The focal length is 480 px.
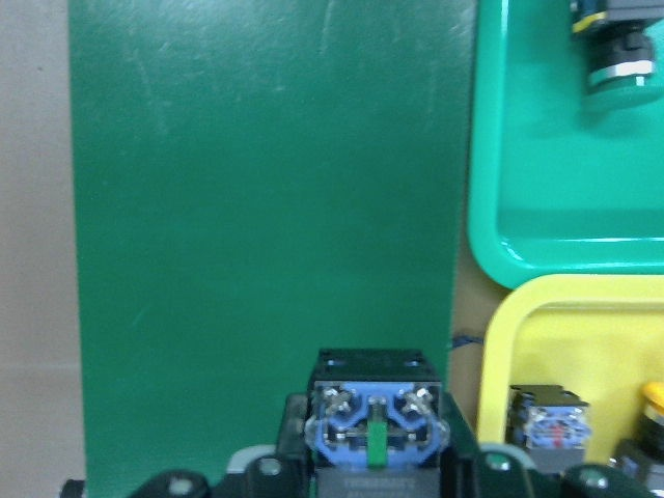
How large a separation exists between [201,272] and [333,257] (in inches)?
2.01

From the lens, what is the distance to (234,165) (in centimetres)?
18.0

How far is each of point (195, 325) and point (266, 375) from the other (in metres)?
0.034

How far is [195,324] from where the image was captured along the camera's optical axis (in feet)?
0.613

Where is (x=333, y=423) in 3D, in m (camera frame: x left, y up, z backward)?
(0.001, -0.048, -0.128)

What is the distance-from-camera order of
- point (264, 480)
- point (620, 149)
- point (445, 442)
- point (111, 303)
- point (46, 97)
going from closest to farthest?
1. point (264, 480)
2. point (445, 442)
3. point (111, 303)
4. point (46, 97)
5. point (620, 149)

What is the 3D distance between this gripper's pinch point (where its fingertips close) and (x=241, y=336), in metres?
0.062

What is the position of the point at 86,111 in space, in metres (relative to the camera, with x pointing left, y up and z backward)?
(0.091, 0.049, -0.173)

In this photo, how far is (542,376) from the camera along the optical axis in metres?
0.279

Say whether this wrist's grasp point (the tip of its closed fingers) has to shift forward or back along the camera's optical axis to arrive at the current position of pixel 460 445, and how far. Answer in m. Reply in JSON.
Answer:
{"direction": "back", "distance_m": 0.037}

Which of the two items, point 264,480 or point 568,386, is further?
point 568,386

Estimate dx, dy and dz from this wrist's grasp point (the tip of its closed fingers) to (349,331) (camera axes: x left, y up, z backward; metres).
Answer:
(0.006, 0.026, -0.033)

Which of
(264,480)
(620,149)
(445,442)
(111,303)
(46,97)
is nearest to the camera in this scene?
(264,480)

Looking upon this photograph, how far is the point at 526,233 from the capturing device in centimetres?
26.6

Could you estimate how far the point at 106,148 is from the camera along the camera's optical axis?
175 mm

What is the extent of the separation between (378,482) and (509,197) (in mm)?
185

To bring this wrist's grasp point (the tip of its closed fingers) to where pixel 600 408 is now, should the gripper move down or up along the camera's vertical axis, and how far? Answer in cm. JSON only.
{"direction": "down", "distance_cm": 3.7}

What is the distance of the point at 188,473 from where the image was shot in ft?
0.353

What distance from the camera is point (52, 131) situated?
0.240 meters

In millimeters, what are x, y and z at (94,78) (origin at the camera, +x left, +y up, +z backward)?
(87, 60, -172)

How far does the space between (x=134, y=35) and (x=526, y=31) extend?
0.195 m

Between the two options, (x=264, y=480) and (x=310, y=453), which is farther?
(x=310, y=453)

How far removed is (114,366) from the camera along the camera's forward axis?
0.186 meters

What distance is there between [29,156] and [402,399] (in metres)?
0.222

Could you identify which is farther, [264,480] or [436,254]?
[436,254]

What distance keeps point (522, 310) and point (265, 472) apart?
0.173 meters

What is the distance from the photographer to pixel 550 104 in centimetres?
25.9
